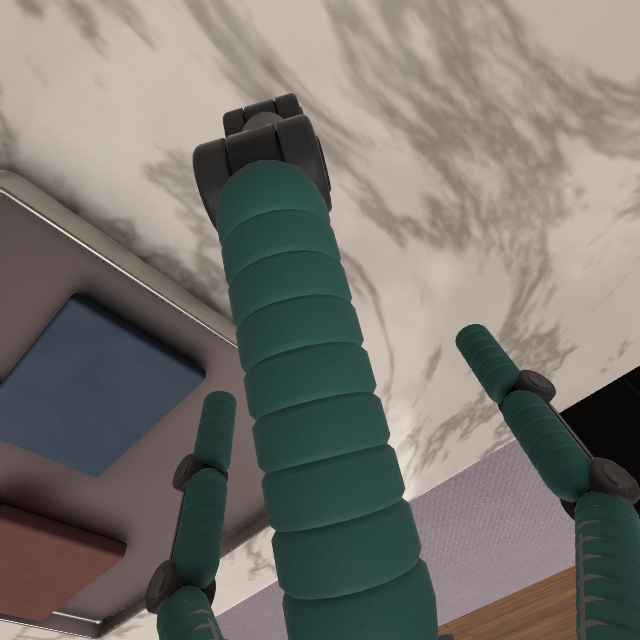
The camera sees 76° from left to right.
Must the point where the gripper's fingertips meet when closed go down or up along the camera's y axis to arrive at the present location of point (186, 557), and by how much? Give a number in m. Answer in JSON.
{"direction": "down", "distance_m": 0.083}

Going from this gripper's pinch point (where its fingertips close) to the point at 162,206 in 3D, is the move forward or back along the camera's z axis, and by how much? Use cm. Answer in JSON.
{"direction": "forward", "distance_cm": 12.8}

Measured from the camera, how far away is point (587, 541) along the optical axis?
10.8cm

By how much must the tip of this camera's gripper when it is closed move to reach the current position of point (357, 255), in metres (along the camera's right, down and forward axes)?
(0.029, -0.050, 0.168)

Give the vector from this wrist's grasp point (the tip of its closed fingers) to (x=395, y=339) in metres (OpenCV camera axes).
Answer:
(0.072, 0.024, 0.223)

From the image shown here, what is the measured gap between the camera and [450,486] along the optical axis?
1.385m

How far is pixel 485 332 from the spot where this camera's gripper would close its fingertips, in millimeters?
73

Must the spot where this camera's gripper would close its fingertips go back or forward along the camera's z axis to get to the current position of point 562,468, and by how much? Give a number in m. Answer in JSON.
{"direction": "back", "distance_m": 0.049}

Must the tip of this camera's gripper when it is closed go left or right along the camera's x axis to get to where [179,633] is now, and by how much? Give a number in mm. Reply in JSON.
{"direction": "left", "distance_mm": 42}

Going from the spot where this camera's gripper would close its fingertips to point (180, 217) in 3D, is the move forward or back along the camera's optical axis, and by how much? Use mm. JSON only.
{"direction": "forward", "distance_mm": 134}

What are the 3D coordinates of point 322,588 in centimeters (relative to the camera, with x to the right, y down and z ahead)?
(0.0, 2.5, 3.8)

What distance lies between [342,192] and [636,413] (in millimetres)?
685

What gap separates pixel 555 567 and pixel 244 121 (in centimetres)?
236.0

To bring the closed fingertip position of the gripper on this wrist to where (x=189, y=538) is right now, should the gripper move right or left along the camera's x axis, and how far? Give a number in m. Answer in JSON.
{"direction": "left", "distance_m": 0.047}

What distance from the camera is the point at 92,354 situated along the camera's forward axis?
0.346 m

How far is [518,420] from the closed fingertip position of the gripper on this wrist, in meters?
0.086

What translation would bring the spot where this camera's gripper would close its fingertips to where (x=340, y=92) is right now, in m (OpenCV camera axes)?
(0.011, -0.149, 0.098)

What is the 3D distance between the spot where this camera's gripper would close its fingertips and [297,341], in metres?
0.132

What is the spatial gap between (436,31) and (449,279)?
0.187 metres

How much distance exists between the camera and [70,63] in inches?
9.86
